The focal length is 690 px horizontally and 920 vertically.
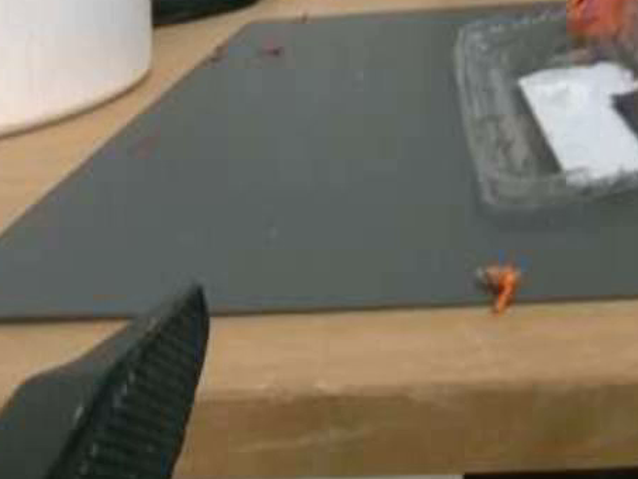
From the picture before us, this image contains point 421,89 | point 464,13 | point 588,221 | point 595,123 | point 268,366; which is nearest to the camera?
point 268,366

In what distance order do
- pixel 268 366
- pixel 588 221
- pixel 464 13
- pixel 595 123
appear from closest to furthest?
pixel 268 366 → pixel 588 221 → pixel 595 123 → pixel 464 13

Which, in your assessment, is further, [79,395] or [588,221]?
[588,221]

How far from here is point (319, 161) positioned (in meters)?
0.313

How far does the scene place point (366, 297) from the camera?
0.690 ft

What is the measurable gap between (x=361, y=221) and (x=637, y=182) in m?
0.099

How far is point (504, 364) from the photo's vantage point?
0.175 meters

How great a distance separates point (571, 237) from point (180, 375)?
0.154 m

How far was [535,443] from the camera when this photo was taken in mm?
172

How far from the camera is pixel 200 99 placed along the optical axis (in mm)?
425

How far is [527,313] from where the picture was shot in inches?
7.60

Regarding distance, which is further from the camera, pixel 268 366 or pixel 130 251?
pixel 130 251

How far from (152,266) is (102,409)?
16.2cm

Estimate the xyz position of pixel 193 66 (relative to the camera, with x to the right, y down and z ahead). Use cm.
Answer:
(-8.6, -9.1, 49.9)

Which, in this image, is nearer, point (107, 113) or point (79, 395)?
point (79, 395)

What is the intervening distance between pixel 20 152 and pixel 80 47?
0.059 meters

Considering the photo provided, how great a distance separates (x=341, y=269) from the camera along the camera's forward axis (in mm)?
228

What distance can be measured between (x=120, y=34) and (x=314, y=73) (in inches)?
4.62

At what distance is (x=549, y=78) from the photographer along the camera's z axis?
0.347m

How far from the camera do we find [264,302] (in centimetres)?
21.8

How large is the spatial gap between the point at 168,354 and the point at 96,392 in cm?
1.6

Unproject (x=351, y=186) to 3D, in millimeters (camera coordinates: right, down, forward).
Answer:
(14, -16, 283)

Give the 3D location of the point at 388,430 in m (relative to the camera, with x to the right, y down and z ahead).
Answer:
(0.018, 0.037, 0.179)
